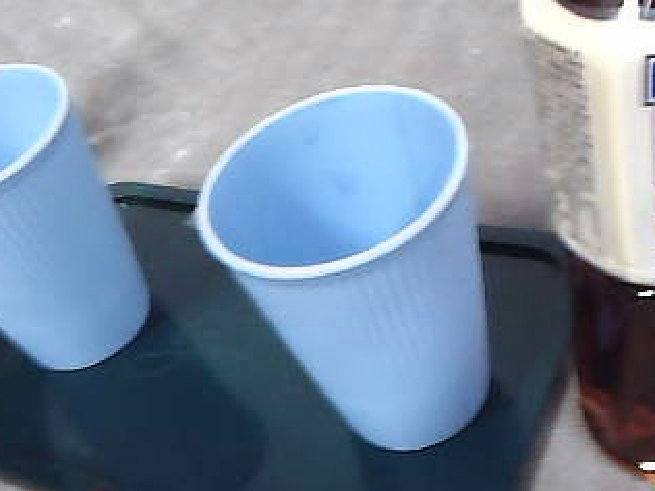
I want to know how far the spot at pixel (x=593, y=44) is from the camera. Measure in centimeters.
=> 18.8 centimetres.
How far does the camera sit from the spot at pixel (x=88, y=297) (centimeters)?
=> 37.5 centimetres.
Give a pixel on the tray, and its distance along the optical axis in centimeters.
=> (x=224, y=440), 35.2 centimetres
